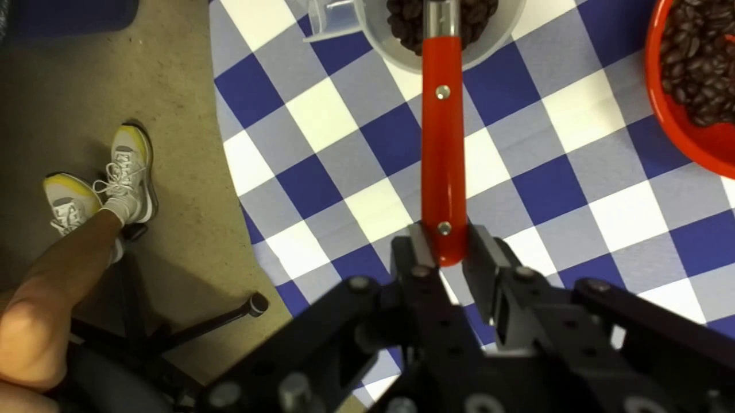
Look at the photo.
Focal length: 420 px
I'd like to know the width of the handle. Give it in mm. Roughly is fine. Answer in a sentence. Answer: The physical width of the handle comes out to 16 mm.
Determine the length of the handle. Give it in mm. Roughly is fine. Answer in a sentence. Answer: A ruler laid along the handle would read about 89 mm.
